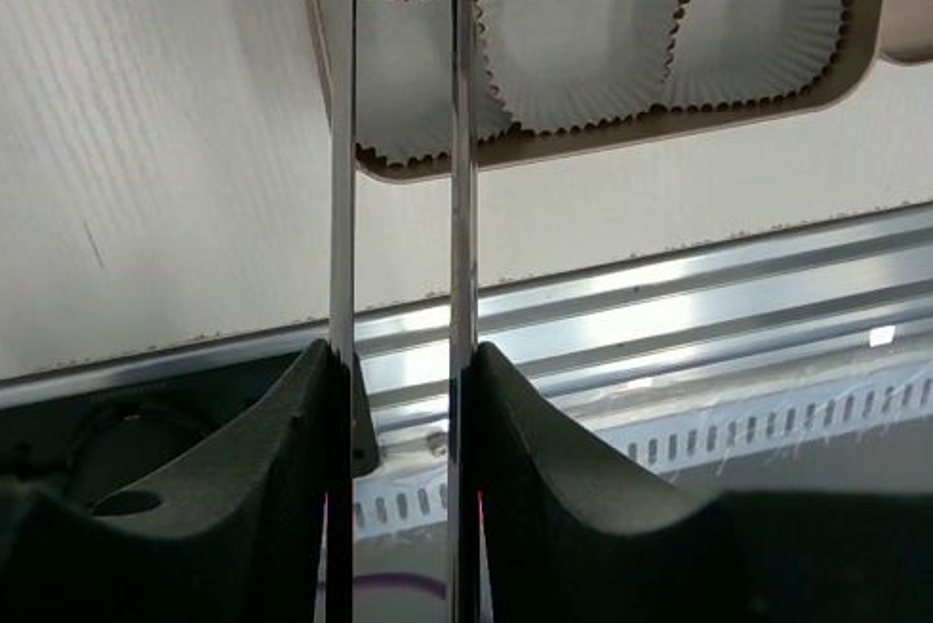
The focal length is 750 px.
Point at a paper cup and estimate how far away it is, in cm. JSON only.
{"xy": [575, 40], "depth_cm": 27.3}
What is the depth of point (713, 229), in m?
0.336
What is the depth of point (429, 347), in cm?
34.1
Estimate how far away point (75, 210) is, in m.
0.290
